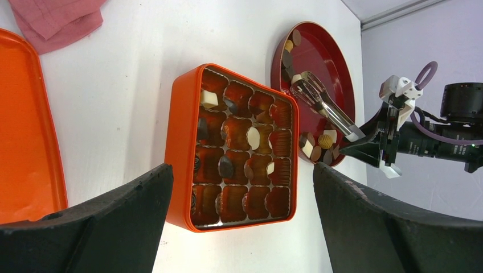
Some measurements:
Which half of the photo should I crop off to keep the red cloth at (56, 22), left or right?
right
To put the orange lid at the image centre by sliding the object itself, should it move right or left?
right
